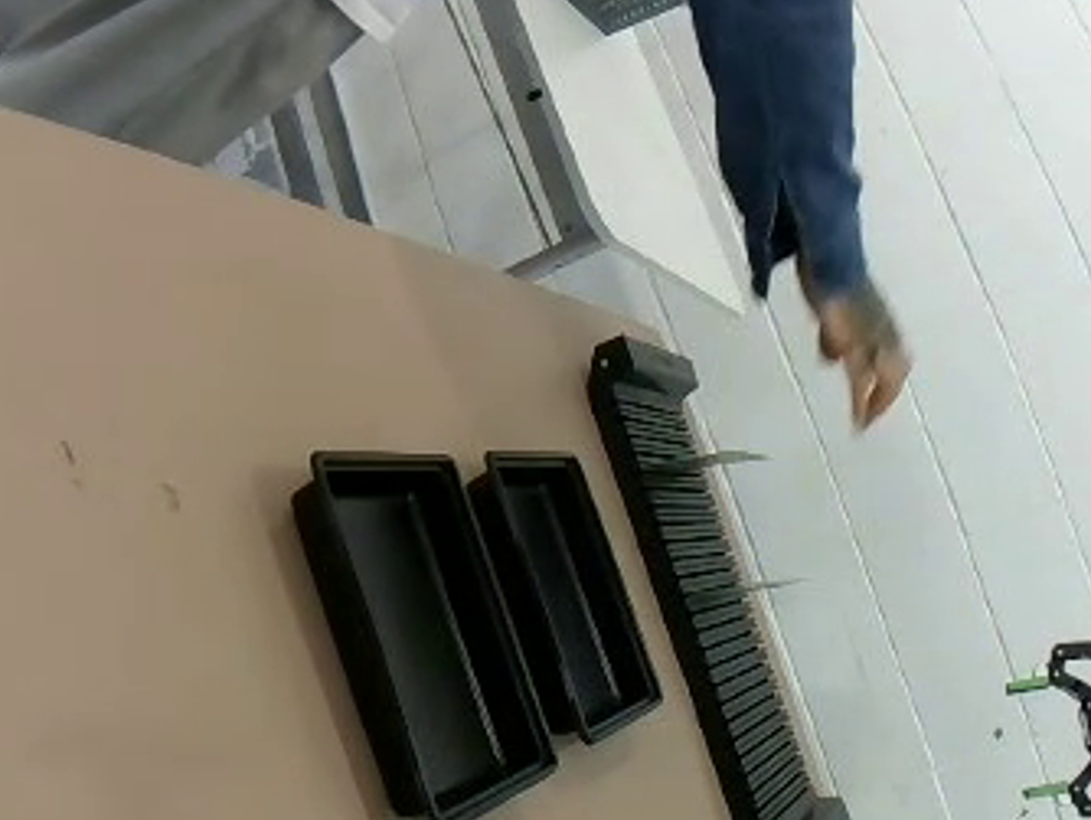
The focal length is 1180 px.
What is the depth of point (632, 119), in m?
1.508
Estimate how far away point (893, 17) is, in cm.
206.5
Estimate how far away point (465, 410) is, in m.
0.765
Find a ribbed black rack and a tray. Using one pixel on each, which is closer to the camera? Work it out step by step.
Ribbed black rack: at (638, 383), depth ≈ 101.9 cm
Tray: at (416, 612), depth ≈ 62.8 cm
Comparison: 62.8 < 101.9
Closer to the camera: tray
